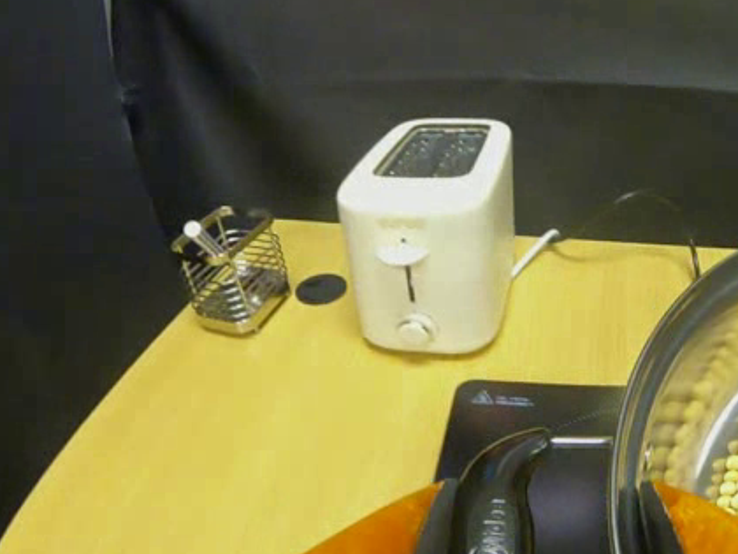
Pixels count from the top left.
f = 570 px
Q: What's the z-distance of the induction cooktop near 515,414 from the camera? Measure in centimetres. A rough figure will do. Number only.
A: 34
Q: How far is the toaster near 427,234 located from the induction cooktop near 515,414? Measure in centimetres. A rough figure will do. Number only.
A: 15
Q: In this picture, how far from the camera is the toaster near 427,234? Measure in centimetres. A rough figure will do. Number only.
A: 39
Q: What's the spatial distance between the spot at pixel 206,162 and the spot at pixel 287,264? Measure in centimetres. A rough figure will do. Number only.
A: 26
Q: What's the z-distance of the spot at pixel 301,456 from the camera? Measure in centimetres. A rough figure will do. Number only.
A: 38
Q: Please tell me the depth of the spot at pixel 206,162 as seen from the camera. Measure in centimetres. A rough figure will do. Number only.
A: 77
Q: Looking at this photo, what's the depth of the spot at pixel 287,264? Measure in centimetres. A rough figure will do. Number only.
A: 63
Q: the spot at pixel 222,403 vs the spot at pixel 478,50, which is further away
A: spot at pixel 478,50
